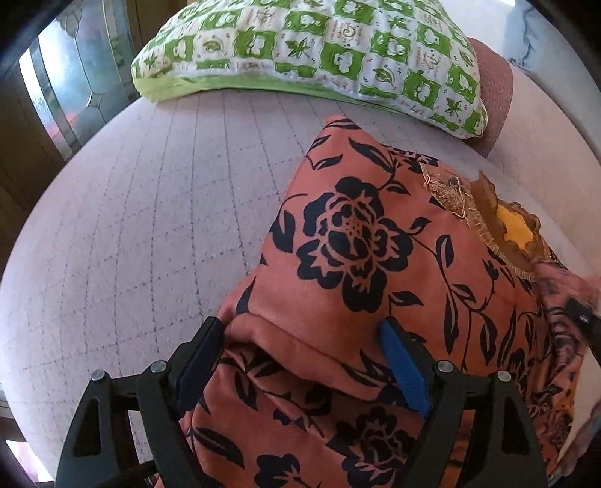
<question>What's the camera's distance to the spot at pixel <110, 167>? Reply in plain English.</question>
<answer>Approximately 184 mm.</answer>
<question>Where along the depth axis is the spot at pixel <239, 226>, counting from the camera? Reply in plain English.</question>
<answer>Looks like 159 mm.</answer>
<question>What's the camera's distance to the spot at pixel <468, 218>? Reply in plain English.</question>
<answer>Its depth is about 174 mm.</answer>
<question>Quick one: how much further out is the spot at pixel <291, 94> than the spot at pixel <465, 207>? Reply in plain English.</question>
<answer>The spot at pixel <291, 94> is farther by 77 mm.</answer>
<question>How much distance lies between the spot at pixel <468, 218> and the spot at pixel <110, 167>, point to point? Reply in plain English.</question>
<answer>I get 382 mm.</answer>
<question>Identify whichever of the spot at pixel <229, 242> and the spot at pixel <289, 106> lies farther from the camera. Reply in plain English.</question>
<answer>The spot at pixel <289, 106> is further away.</answer>
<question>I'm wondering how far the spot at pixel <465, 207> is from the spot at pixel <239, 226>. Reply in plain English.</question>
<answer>My estimate is 204 mm.</answer>
